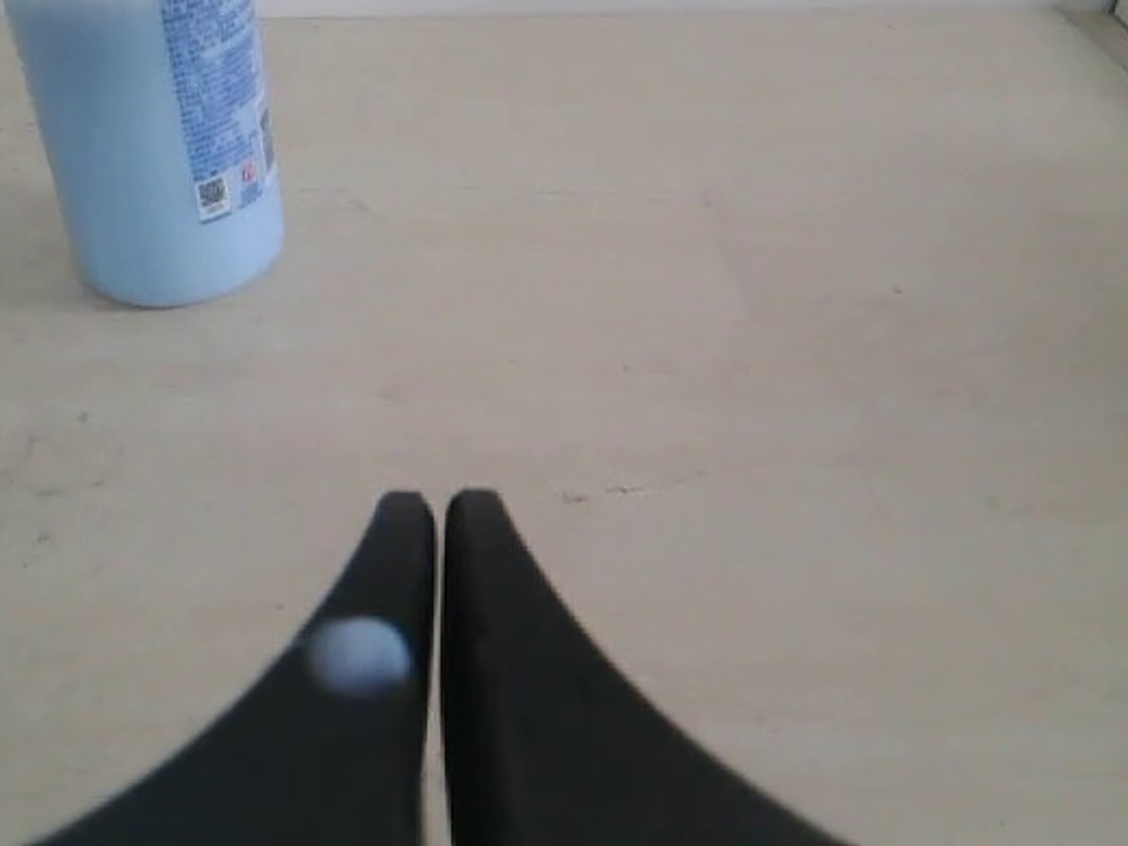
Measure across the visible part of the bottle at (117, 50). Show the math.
Physical size ≈ 8.2 cm
Endpoints: (21, 64), (260, 30)
Size in the image = √((260 - 21)² + (64 - 30)²) = 241 px
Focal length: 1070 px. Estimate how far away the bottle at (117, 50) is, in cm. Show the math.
Distance = focal length · physical size / size in the image = 1070 · 8.2 / 241 = 36.4 cm
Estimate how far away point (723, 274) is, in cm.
43.5
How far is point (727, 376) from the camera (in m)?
0.386
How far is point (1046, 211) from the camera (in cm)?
47.1
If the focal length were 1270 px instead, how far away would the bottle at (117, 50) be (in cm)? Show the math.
Distance = focal length · physical size / size in the image = 1270 · 8.2 / 241 = 43.2 cm
